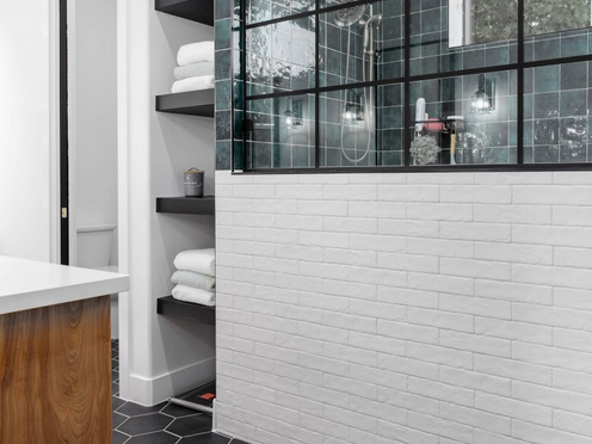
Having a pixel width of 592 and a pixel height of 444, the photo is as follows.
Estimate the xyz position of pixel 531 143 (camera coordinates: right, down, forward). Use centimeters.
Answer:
(85, -28, 197)

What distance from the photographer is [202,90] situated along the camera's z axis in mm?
2641

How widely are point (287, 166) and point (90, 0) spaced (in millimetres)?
2604

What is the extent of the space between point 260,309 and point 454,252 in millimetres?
914

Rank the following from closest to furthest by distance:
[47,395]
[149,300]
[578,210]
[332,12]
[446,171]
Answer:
[47,395]
[578,210]
[446,171]
[332,12]
[149,300]

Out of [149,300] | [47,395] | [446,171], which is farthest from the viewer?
[149,300]

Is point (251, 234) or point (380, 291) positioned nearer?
point (380, 291)

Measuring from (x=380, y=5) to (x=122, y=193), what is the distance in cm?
157

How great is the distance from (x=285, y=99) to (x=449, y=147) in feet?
2.42

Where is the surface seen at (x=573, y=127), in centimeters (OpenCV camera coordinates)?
(99, -34, 193)

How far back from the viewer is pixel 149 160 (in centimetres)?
287

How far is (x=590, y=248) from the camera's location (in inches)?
58.9

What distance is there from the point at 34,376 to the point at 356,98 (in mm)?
1588

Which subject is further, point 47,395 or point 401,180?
point 401,180

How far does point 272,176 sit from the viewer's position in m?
2.35

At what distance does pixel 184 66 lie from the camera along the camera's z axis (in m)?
2.82

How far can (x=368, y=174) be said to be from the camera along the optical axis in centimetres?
203

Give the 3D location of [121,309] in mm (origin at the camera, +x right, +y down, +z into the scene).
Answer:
(-841, 423, 3081)

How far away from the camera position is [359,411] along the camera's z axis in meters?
2.09

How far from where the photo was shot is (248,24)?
2.46m

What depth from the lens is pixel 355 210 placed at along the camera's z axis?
207cm

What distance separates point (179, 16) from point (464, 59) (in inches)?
58.6

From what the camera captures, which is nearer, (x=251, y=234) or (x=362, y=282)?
(x=362, y=282)
